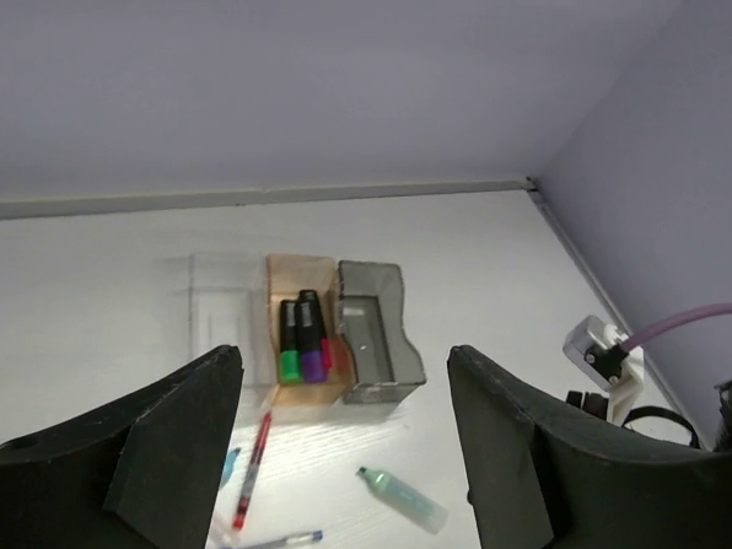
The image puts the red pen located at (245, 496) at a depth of 0.45 m.
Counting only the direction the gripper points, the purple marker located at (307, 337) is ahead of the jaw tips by 0.23 m.
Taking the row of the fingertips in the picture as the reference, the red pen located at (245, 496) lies below it.
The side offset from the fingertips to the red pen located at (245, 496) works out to 0.10 m to the left.
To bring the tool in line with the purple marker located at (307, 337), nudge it left.
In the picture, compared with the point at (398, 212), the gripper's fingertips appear lower.
